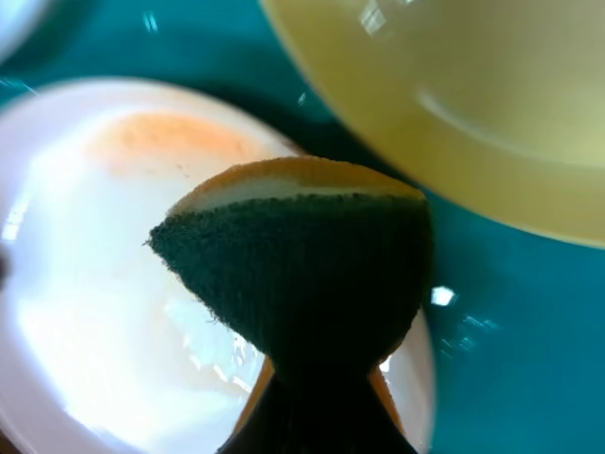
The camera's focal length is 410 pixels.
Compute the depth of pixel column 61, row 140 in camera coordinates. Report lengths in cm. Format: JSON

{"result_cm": 13.4}

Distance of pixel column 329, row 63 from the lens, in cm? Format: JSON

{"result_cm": 10.1}

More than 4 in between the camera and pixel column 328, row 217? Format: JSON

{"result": false}

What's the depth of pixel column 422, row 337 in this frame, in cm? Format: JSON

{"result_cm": 13.1}

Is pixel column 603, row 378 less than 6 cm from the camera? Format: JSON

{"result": false}

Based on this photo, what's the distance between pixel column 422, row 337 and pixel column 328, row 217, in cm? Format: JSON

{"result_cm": 7.8}

